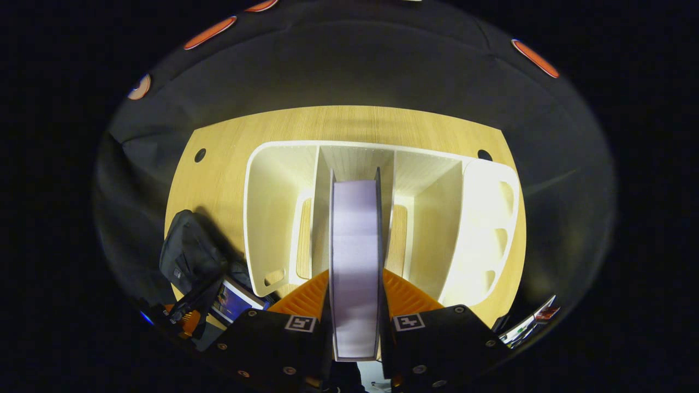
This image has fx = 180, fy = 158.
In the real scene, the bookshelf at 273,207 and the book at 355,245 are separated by 18.9 centimeters, point to point.
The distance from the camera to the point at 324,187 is 21.1 centimeters.
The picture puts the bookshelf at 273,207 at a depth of 25.4 centimeters.
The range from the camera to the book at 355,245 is 11.4 centimeters.
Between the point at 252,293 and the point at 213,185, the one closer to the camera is the point at 252,293.
